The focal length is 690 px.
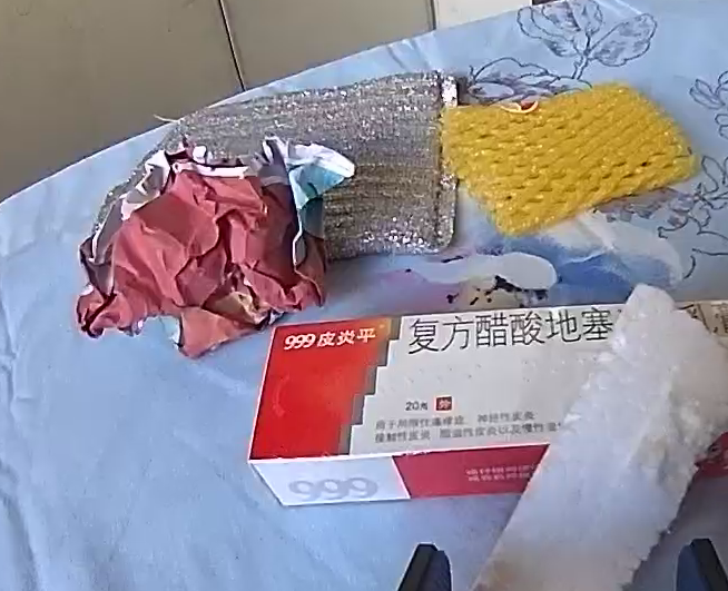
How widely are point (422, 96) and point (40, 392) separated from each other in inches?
6.71

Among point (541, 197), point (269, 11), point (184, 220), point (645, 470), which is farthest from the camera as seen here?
point (269, 11)

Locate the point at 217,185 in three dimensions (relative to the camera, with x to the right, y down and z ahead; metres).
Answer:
(-0.041, -0.030, 0.186)

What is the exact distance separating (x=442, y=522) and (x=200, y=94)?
0.749 metres

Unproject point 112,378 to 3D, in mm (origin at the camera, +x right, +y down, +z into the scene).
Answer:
(-82, 23, 209)

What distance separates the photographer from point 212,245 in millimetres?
177

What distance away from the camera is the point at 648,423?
0.383 feet

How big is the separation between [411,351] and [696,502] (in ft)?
0.249

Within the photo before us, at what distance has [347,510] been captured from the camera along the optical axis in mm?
160

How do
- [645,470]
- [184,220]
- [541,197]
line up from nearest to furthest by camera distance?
[645,470] < [184,220] < [541,197]

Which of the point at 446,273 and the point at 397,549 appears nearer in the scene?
the point at 397,549

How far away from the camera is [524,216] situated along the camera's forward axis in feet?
0.687

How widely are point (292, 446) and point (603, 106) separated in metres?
0.169

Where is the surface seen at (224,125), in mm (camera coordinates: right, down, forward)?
(-58, -67, 265)

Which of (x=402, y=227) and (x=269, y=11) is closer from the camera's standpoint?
(x=402, y=227)

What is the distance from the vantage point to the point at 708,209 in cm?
20.9

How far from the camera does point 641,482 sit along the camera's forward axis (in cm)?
11.4

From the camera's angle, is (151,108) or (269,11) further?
(269,11)

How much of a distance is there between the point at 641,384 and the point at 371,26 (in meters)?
0.943

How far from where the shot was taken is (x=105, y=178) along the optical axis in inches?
10.97

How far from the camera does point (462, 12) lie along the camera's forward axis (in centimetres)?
102.1

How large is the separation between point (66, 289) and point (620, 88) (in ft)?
0.726

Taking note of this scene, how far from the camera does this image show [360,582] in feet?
0.479
